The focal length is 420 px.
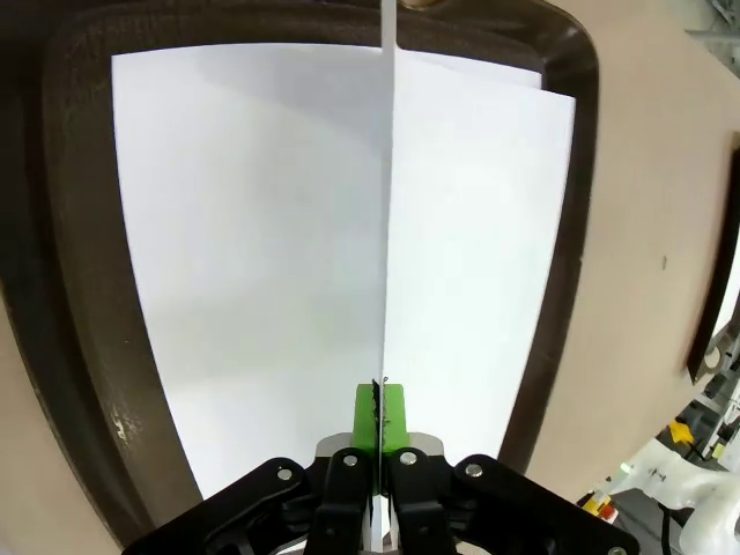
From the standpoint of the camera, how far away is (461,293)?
8.99 inches

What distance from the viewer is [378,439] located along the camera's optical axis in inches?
4.51

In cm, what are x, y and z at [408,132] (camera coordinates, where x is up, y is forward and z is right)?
(6.8, 18.1, 1.9)

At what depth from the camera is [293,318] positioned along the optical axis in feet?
0.615

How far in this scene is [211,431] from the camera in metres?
0.188

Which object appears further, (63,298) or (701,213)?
(701,213)

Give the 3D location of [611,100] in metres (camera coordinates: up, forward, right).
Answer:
(0.130, 0.243, 0.174)

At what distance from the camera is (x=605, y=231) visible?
28.3 cm

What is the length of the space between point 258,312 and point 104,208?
0.079 metres

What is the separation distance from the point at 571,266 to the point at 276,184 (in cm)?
17.9

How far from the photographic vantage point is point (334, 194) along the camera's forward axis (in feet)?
0.578

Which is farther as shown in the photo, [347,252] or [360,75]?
[347,252]

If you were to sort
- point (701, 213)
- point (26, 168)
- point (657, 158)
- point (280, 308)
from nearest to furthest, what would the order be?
point (26, 168) → point (280, 308) → point (657, 158) → point (701, 213)

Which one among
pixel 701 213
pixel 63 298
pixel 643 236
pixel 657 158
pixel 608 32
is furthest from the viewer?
pixel 701 213

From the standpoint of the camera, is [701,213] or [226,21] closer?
[226,21]

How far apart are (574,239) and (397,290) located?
115mm

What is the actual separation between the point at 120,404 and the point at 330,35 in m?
0.185

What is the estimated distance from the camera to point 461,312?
233 mm

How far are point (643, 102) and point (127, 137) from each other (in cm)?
34.9

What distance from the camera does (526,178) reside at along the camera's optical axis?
0.727ft

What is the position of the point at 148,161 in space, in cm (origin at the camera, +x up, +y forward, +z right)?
(4.6, 13.8, -8.2)

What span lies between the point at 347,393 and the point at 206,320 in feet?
0.283

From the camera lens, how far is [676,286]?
392 mm
